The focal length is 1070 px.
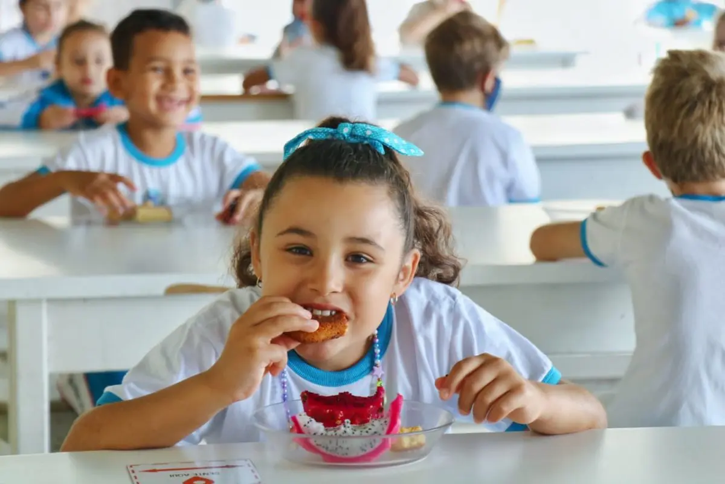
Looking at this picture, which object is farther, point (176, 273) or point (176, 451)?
point (176, 273)

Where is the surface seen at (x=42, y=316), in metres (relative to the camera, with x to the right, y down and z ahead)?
(-0.56, 0.13, 1.88)

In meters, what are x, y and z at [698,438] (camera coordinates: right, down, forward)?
(0.35, 0.21, 1.12)

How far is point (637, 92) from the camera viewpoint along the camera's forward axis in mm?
5336

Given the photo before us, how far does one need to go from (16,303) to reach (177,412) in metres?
0.81

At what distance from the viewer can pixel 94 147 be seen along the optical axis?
2.83m

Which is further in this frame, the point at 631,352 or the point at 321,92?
the point at 321,92

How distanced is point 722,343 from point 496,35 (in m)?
1.84

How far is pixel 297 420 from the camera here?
1.10 metres

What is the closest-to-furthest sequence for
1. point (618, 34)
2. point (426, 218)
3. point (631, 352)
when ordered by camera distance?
point (426, 218) < point (631, 352) < point (618, 34)

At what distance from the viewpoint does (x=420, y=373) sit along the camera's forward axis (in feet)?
4.62

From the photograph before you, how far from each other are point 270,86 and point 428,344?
7178 millimetres

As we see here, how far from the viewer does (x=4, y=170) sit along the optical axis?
346cm

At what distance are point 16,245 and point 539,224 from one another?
1144 millimetres

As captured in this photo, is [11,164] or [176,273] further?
[11,164]

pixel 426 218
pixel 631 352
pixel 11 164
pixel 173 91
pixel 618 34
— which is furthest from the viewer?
pixel 618 34

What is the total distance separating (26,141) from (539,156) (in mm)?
1820

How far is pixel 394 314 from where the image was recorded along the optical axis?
1.45 metres

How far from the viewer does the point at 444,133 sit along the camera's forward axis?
310cm

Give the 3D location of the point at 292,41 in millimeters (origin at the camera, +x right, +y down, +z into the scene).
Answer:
(-464, -1321, 7059)

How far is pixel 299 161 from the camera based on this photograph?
130 centimetres

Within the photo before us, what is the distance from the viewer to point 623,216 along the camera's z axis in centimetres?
193

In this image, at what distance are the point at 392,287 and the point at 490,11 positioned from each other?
30.5 ft
